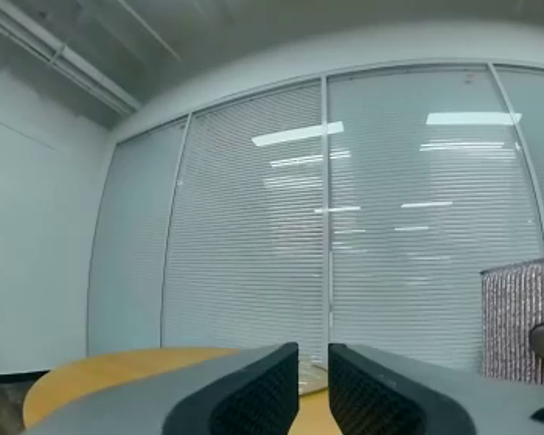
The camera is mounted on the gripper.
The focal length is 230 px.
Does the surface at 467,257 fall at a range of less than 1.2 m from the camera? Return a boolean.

true

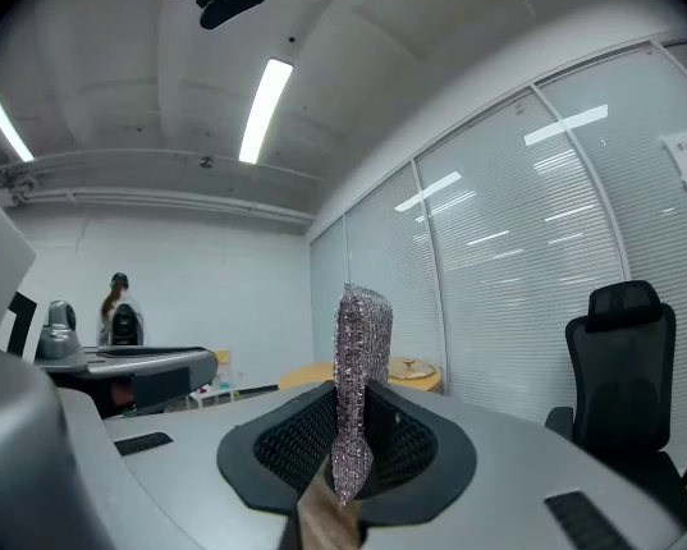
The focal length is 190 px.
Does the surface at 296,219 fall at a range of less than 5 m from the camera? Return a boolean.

true

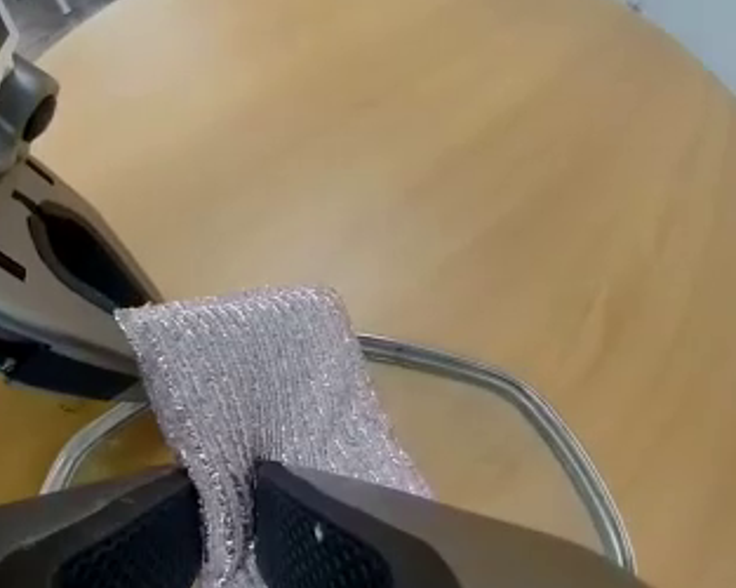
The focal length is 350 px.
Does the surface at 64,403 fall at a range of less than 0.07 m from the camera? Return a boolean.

false

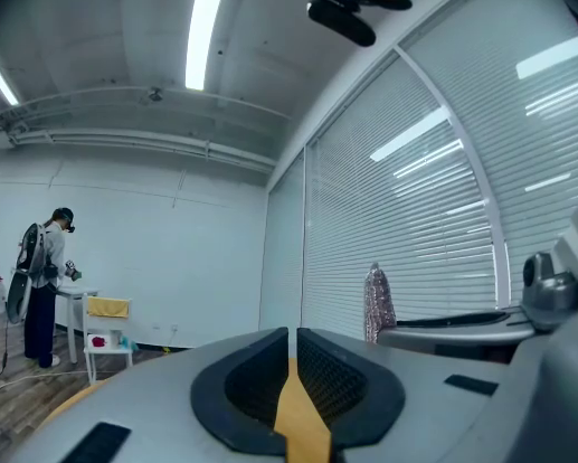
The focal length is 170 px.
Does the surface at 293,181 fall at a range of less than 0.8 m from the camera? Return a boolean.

false

